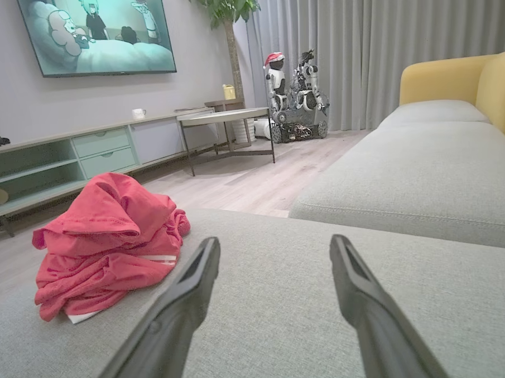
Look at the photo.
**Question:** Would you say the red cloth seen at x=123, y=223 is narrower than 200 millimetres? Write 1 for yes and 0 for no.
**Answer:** 1

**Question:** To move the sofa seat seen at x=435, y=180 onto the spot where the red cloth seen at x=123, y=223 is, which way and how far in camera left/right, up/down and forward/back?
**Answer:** Left by 507 millimetres, then down by 94 millimetres, then back by 308 millimetres.

